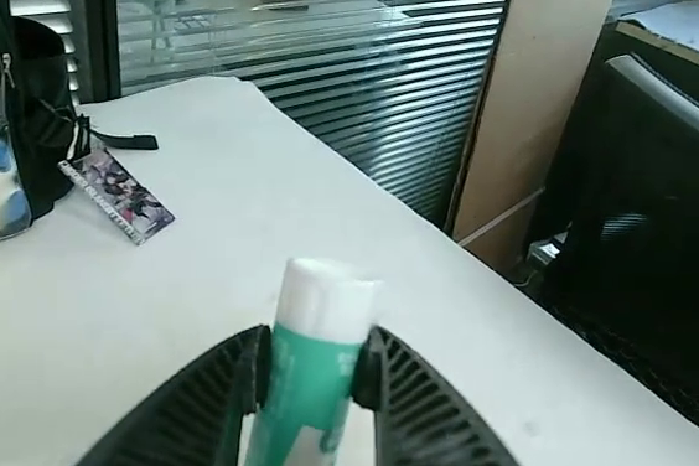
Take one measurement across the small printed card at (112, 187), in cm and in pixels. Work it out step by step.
Actual size ≈ 9.5 cm
Edges: (83, 157), (155, 232)
Apparent size = √((155 - 83)² + (232 - 157)²) = 104 px
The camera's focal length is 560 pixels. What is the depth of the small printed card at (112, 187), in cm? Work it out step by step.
Distance = focal length × actual size / apparent size = 560 × 9.5 / 104 = 51.2 cm
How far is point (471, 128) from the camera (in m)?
1.232
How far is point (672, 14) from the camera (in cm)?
165.1
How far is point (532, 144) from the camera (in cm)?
143.8
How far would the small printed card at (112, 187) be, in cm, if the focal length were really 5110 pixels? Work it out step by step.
Distance = focal length × actual size / apparent size = 5110 × 9.5 / 104 = 466.8 cm
